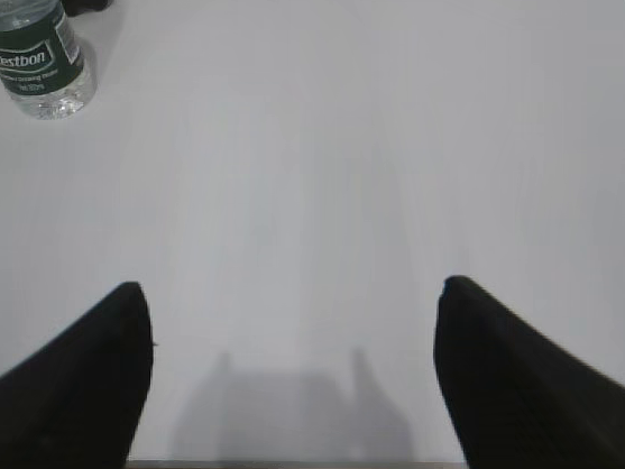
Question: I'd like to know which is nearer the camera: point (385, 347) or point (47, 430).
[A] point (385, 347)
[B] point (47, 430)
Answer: [B]

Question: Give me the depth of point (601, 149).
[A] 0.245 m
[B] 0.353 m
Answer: [B]

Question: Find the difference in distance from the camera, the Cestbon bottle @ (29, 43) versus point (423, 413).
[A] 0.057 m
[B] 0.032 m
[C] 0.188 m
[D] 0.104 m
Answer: [A]

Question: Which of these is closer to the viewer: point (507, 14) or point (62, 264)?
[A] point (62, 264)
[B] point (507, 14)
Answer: [A]

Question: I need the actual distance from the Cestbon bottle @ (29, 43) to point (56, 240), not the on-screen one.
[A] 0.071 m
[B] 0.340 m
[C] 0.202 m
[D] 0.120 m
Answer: [D]

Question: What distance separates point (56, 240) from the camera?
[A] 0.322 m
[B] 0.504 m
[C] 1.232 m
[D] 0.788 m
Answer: [A]

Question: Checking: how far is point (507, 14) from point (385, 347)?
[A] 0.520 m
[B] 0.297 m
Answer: [B]

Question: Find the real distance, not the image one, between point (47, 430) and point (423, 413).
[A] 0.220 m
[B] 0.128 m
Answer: [A]

